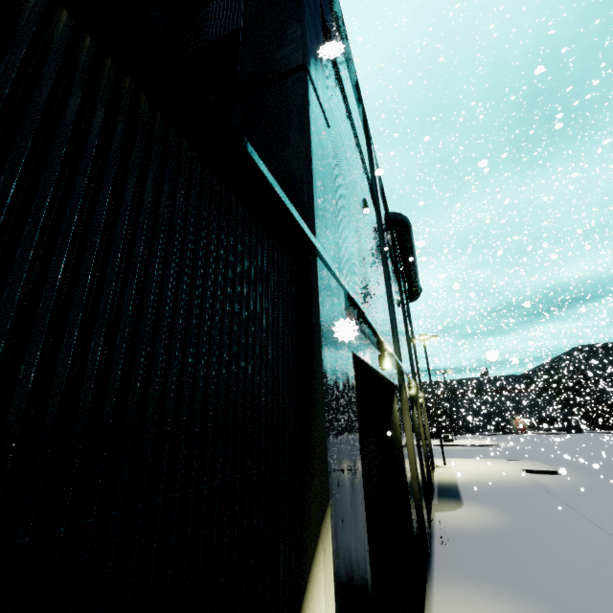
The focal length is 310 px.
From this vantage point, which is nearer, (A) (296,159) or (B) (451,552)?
(A) (296,159)

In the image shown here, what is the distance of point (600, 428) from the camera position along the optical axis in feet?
191

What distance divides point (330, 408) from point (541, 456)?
35.8m

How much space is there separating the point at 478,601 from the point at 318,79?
9.71 meters

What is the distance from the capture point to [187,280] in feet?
4.75

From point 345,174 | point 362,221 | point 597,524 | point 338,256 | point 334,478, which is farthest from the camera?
point 597,524

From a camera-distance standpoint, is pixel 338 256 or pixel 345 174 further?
pixel 345 174

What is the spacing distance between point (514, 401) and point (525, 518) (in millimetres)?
62415

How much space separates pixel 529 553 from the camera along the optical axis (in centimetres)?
810

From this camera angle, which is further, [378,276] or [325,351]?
[378,276]

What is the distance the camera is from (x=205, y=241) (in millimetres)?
1625

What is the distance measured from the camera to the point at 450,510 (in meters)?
11.9

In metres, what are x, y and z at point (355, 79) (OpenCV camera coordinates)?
(1.77, -8.13, 11.00)

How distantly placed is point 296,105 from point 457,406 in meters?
73.4

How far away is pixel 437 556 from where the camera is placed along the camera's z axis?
26.4 feet

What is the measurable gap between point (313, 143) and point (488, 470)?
79.7 feet

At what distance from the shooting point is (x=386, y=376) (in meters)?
7.35

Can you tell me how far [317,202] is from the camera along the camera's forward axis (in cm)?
310

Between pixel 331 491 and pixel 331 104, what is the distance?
6821 mm

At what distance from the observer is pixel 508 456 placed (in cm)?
2891

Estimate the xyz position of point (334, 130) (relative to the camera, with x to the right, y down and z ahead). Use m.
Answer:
(0.56, -3.49, 6.09)

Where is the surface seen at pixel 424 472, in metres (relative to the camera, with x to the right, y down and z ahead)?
(5.60, 7.87, 14.52)

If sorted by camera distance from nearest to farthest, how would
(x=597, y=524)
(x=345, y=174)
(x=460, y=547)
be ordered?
1. (x=345, y=174)
2. (x=460, y=547)
3. (x=597, y=524)
